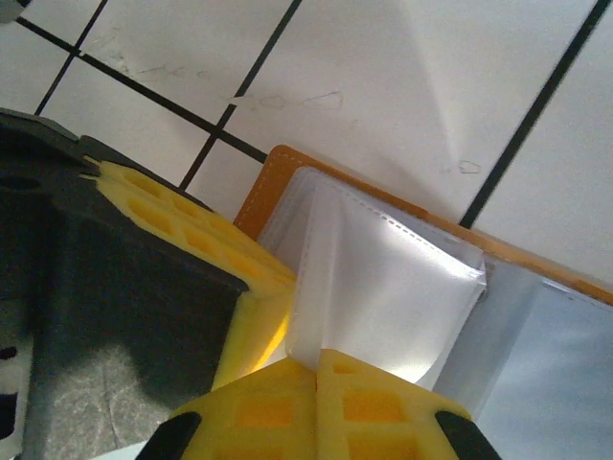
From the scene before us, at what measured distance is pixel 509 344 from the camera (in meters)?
0.102

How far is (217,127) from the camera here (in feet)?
0.501

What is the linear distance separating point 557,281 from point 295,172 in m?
0.087

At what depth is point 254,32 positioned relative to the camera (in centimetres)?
15.5

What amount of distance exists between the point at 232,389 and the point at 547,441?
8.3cm

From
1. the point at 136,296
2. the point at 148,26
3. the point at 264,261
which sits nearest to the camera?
the point at 136,296

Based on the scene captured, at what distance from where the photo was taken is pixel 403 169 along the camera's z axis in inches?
5.00

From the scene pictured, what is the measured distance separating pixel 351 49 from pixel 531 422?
0.434ft

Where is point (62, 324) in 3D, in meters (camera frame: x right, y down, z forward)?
(-0.041, 0.015, 0.063)

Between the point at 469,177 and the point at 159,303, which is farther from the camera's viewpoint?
the point at 469,177

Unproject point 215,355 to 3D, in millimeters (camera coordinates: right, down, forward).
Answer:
(-19, 25, 79)

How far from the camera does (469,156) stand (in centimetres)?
12.1

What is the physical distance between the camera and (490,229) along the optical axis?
0.380 ft

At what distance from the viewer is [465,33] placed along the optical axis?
12.8 cm

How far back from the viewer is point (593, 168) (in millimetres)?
110

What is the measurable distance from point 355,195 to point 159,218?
0.060m

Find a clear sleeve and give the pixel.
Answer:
(383, 288)

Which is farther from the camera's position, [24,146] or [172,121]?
[172,121]
